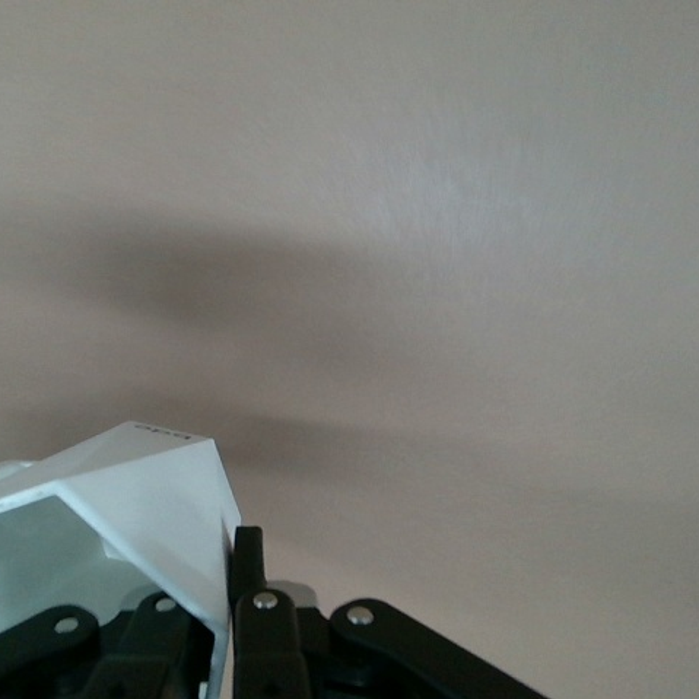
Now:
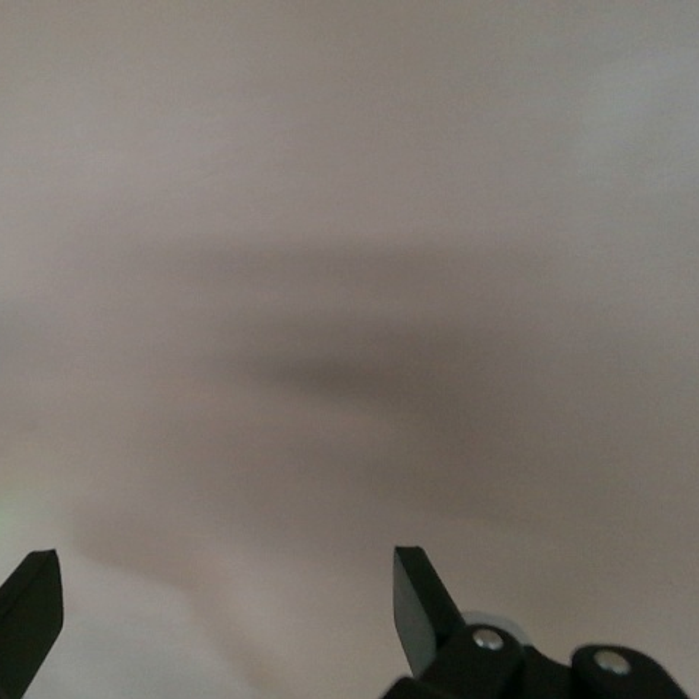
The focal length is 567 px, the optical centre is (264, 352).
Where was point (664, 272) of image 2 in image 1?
[28, 376]
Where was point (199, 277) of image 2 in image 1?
out of view
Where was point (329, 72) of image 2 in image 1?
out of view
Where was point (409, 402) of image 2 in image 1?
out of view
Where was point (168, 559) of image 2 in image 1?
out of view
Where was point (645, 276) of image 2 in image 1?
[7, 378]
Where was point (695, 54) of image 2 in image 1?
[50, 88]
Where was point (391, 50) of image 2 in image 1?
out of view
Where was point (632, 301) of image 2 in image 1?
out of view
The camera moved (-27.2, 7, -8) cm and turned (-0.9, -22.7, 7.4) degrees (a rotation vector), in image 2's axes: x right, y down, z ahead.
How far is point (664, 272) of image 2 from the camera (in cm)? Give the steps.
Same point in image 1: (28, 376)
Lens distortion: small
Without the rotation = (28, 376) rotated by (0.9, 22.7, -7.4) degrees = (269, 379)
Parallax in x = 269 - 664 = -395 px
Pixels from centre = 269 - 264 = 5 px
Depth = (focal length * move right - pixels from centre * move ahead) / parallax = (567 * (-27.2) - 5 * (-8)) / (-395) = (-15422.4 - (-40)) / (-395) = -15382.4 / (-395) = 38.9 cm
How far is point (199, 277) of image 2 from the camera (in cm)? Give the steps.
Same point in image 1: out of view, so can't triangulate
Depth ≈ 54.8 cm
